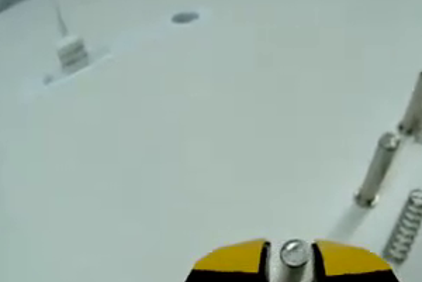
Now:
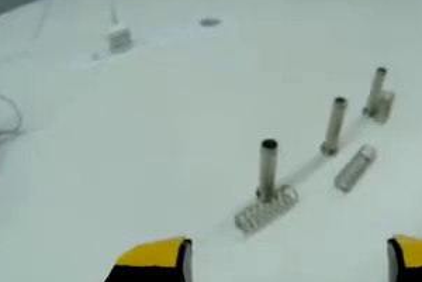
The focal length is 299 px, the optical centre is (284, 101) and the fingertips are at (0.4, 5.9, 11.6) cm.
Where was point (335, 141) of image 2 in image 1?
[377, 188]
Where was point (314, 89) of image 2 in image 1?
[315, 91]
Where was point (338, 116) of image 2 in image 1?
[384, 161]
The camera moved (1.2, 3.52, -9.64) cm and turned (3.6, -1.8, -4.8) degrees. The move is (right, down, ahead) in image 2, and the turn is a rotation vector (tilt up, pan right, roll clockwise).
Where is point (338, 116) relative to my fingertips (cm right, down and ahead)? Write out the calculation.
Match in image 1: (384, 161)
Lens distortion: small
Corrected for the turn = (384, 161) rotated by (-3.6, 1.8, 4.8) degrees = (390, 190)
Parallax in y = 190 - 116 = 74 px
Pixels from centre = 190 - 101 = 89 px
Depth = (focal length × move down - pixels from centre × move ahead) / parallax = (299 × 3.52 - 89 × (-9.64)) / 74 = (1052.48 - (-857.96)) / 74 = 1910.44 / 74 = 25.8 cm
Right of the camera = (x - centre x) × depth / focal length = (338 - 284) × 25.8 / 299 = 4.7 cm
Down from the camera = (y - centre y) × depth / focal length = (116 - 101) × 25.8 / 299 = 1.3 cm
From the fingertips = (right, down, depth) - fingertips = (4.7, 1.3, 25.8) - (0.4, 5.9, 11.6) = (4.3, -4.6, 14.2) cm
Would closing now pinch that exact spot? no
